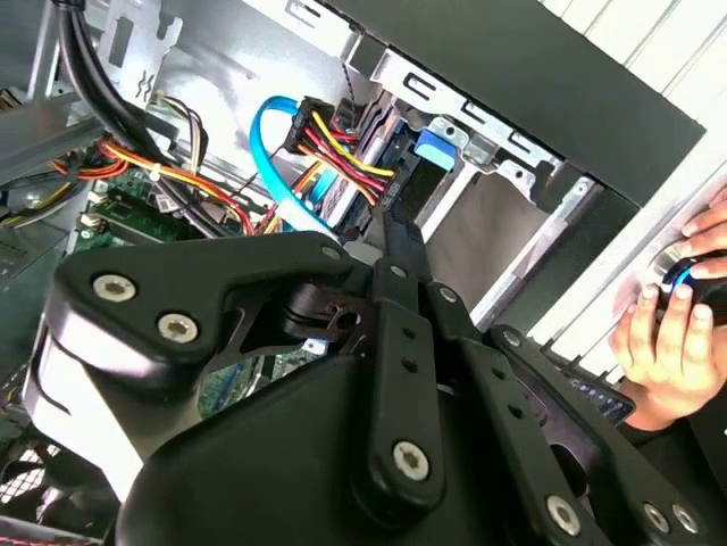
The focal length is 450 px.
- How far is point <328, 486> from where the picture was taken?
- 6.4 cm
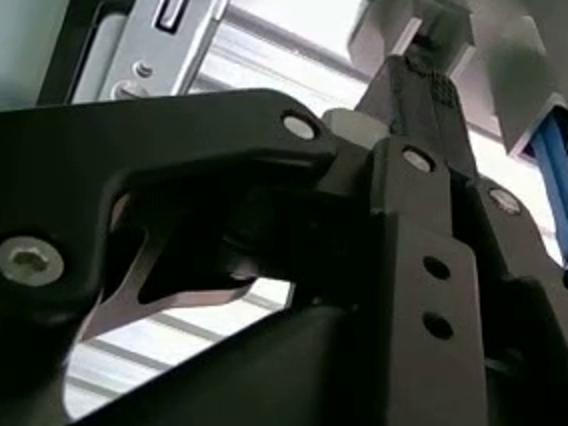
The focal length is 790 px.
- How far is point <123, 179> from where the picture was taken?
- 9.1 cm
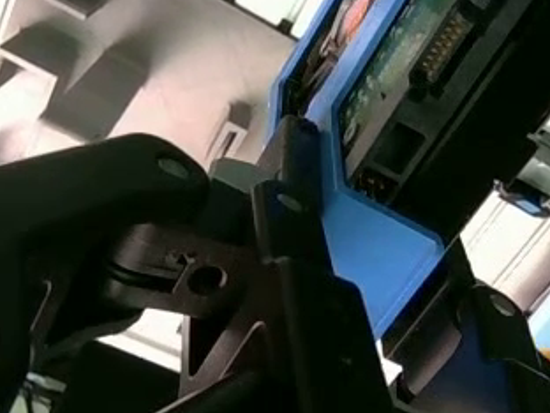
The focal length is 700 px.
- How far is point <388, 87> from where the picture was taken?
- 14.1 cm
